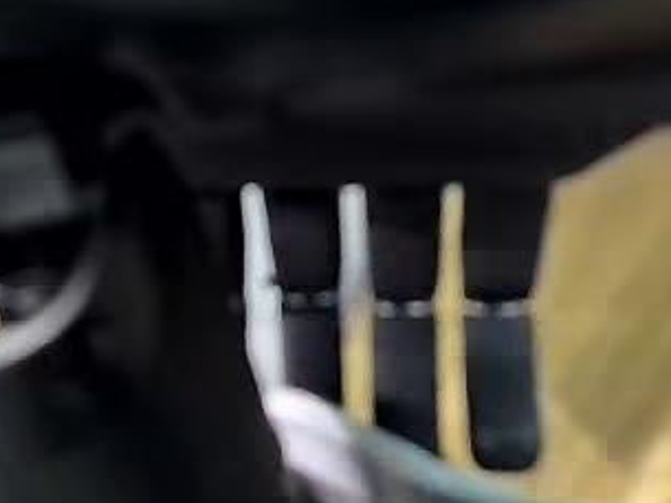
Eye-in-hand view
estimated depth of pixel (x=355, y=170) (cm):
7
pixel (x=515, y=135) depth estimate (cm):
7
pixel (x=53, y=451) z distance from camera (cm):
6
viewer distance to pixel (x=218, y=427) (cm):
7
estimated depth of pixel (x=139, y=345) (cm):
6
